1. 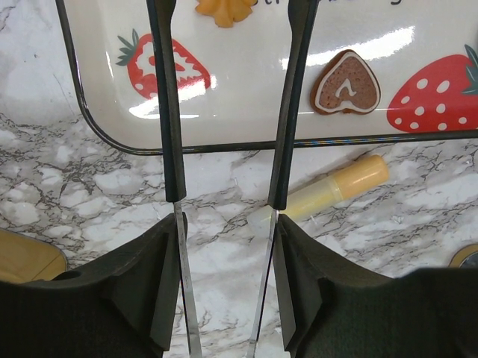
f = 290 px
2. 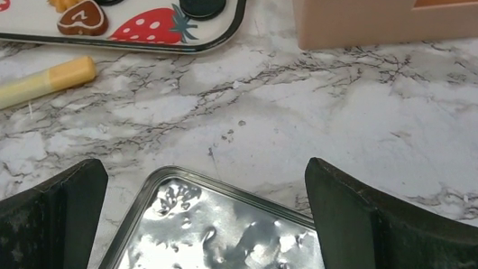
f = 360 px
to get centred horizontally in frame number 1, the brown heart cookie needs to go left.
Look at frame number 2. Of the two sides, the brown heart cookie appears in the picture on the left.
